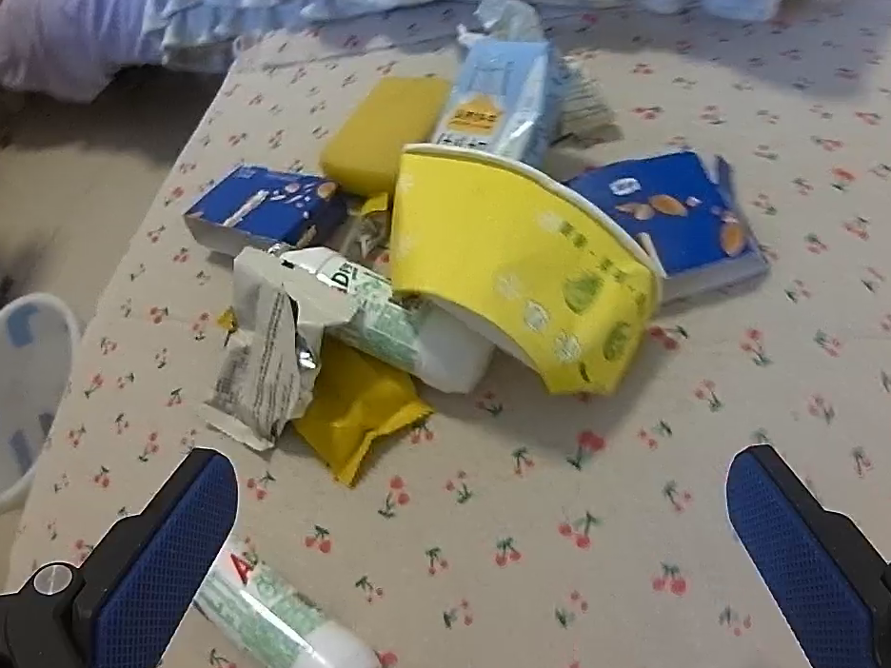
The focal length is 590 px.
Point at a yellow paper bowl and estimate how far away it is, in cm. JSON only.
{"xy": [489, 236], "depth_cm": 22.3}
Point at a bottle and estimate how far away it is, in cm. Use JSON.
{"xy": [267, 618], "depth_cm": 19.2}
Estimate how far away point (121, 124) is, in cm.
110.7
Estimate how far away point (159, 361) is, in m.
0.31
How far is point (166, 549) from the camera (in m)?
0.08
